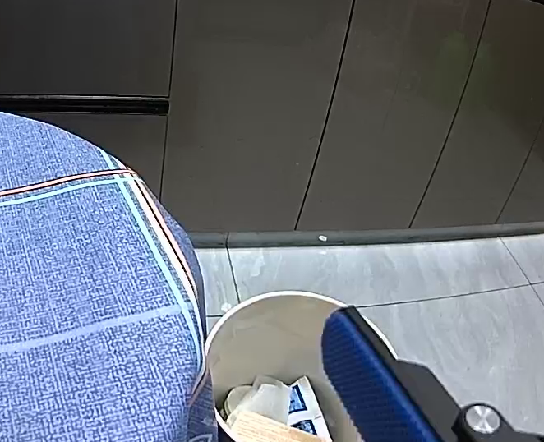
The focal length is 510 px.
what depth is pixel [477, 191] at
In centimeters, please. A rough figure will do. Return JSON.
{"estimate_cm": 132}
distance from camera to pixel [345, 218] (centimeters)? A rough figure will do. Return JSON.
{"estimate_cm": 126}
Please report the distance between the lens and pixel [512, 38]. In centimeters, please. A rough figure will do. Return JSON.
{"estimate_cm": 103}
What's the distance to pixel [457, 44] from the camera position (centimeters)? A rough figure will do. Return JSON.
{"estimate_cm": 100}
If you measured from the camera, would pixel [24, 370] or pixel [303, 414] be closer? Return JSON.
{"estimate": "pixel [24, 370]"}
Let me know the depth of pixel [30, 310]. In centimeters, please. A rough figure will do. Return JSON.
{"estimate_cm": 31}
